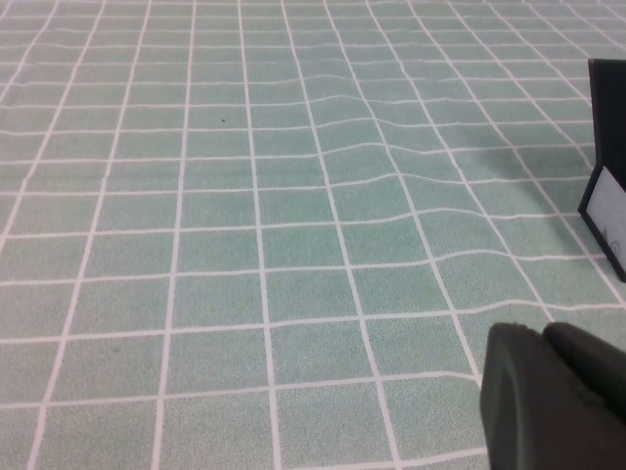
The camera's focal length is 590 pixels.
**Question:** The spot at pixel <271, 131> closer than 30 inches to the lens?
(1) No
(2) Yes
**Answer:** 2

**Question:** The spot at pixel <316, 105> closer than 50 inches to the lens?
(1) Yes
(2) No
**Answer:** 1

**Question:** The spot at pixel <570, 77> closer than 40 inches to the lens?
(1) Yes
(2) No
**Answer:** 1

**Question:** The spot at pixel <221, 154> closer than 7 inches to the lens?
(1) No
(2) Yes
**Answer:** 1

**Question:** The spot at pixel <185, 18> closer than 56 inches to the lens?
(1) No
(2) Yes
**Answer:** 2

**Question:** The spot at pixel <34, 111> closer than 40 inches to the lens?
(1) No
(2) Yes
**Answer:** 2

